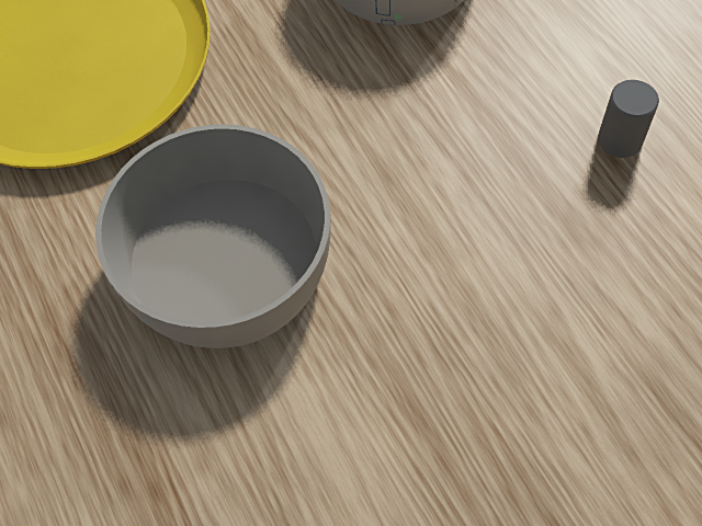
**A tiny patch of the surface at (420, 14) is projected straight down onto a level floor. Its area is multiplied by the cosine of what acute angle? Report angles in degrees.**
80 degrees

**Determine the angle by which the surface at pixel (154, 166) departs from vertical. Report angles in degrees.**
5 degrees

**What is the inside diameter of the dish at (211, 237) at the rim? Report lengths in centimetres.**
8.5 centimetres

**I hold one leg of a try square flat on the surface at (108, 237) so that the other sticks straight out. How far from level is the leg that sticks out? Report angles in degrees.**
4 degrees

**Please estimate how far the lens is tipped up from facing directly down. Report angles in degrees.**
28 degrees

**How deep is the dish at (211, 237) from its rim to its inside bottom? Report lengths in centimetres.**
3.0 centimetres

